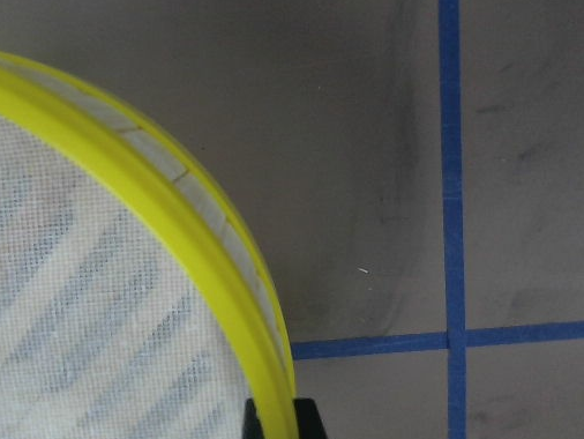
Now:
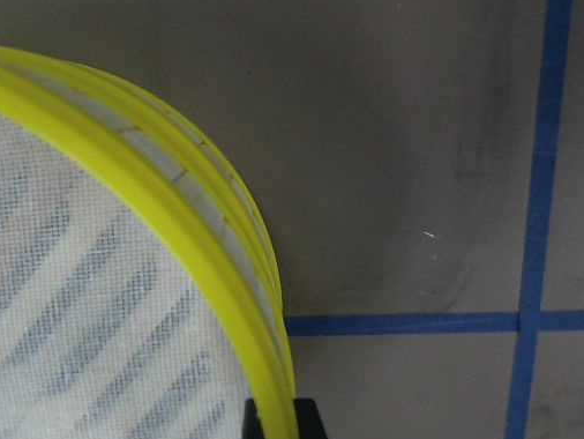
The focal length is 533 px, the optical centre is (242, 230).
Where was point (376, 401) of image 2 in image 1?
[333, 416]
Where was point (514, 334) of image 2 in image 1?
[445, 351]
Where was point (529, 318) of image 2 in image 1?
[456, 336]
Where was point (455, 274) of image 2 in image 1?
[389, 302]
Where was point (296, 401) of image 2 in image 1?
on the gripper
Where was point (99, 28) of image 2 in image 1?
hidden
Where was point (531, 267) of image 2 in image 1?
[453, 293]
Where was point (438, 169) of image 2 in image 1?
[365, 216]
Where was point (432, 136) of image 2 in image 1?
[357, 190]
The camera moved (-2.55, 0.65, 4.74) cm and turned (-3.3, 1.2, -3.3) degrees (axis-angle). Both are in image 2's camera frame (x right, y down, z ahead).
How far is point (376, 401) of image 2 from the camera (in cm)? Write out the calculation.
Match in image 1: (333, 416)
Lens distortion: small
Corrected for the turn = (333, 416) rotated by (3.3, -1.2, 3.3) degrees = (310, 386)
Shift in x = 310 - 376 = -66 px
Pixels from centre = 310 - 242 = 68 px
Depth = (focal length * move right - pixels from centre * move ahead) / shift = (533 * (-2.55) - 68 * 4.74) / (-66) = (-1359.15 - 322.32) / (-66) = -1681.47 / (-66) = 25.5 cm
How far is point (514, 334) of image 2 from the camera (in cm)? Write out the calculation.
Match in image 1: (445, 351)
Lens distortion: small
Corrected for the turn = (445, 351) rotated by (3.3, -1.2, 3.3) degrees = (424, 329)
Shift in x = 424 - 514 = -90 px
Pixels from centre = 424 - 242 = 182 px
Depth = (focal length * move right - pixels from centre * move ahead) / shift = (533 * (-2.55) - 182 * 4.74) / (-90) = (-1359.15 - 862.68) / (-90) = -2221.83 / (-90) = 24.7 cm
